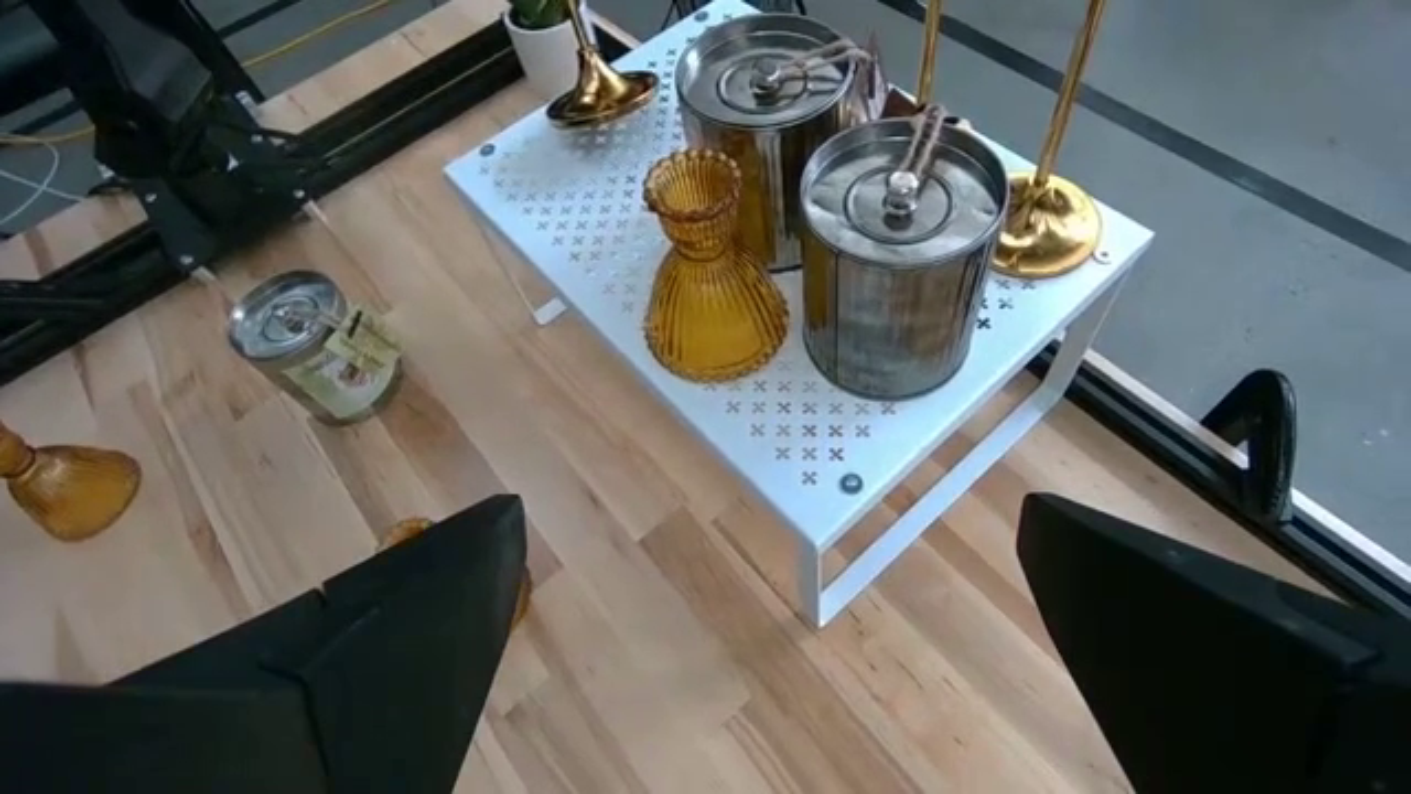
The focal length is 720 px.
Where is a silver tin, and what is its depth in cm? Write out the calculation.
Pixel: (894, 272)
Endpoints: (805, 259), (988, 259)
Apparent size = 988 - 805 = 183 px
Actual size ≈ 6.4 cm
Distance = focal length · actual size / apparent size = 720 · 6.4 / 183 = 25.2 cm
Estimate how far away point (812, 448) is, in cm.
30.8
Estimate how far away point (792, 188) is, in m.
0.315
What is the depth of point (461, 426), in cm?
52.4
